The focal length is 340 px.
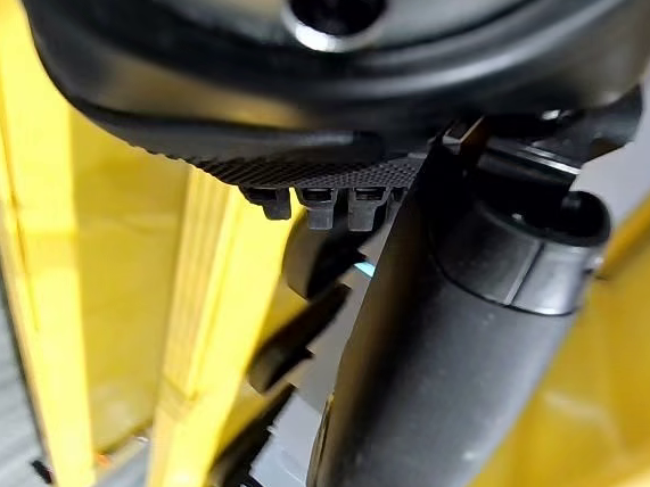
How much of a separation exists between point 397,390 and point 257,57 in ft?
0.21

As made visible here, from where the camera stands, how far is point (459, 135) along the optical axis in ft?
0.19

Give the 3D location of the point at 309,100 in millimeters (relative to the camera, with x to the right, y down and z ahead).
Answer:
(-2, -20, 50)

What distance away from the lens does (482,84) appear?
0.05m

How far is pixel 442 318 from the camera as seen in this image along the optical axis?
6.1 cm

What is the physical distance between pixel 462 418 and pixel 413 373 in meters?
0.01

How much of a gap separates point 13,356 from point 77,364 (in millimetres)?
217

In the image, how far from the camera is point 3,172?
1.803 ft

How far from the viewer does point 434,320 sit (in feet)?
0.20

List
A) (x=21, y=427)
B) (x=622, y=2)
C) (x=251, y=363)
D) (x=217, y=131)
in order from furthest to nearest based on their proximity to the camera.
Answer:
(x=21, y=427)
(x=251, y=363)
(x=217, y=131)
(x=622, y=2)

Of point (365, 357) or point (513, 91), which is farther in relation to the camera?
point (365, 357)

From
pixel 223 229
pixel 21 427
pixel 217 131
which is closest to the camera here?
pixel 217 131

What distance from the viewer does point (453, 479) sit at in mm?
78

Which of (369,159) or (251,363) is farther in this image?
(251,363)

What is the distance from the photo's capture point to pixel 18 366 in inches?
35.63

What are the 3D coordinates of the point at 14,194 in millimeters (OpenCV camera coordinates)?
(-471, -75, 563)

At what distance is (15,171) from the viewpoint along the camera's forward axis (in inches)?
21.64

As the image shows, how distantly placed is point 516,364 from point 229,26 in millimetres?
70

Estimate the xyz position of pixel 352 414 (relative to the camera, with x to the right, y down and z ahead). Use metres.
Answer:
(0.007, 0.042, 0.084)

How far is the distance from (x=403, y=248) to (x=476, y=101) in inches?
1.14

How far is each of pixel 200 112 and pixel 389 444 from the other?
0.08 meters

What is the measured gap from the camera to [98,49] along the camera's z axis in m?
0.05

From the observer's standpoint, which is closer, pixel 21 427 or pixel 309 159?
pixel 309 159
